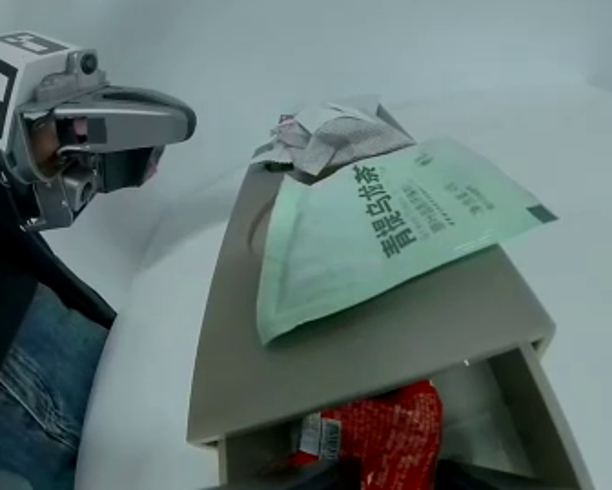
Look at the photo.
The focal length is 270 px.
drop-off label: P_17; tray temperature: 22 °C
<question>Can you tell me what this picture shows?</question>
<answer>A grey box with an open drawer stands on a white surface, with a pale green packet and a crumpled piece of paper or wrapper on top, a red packet in the drawer, and a mechanical gripper off to the left.</answer>
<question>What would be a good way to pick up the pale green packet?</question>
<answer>Pinch an overhanging edge gently.</answer>
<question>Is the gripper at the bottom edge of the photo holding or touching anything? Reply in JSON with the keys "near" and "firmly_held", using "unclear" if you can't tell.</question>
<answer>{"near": "red packet", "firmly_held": "unclear"}</answer>
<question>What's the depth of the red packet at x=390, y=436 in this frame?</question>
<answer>88 millimeters</answer>
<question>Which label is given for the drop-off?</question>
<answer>P_17</answer>
